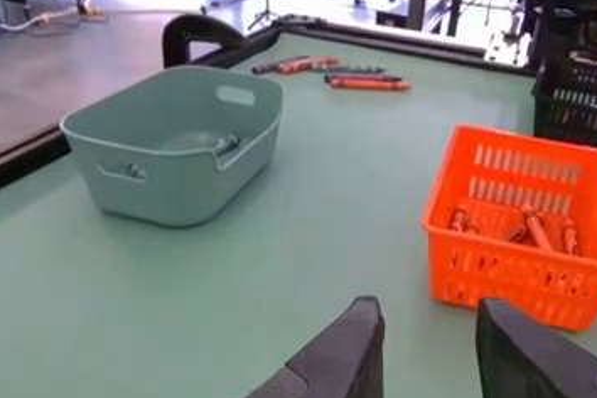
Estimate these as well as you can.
Input: I need to line up with the orange tray seen at (530, 228). How far sideways (mm)? Positive means right.
Output: 96
Input: Still short of the orange tray seen at (530, 228) after the jaws advance 600 millimeters straight ahead?
Output: no
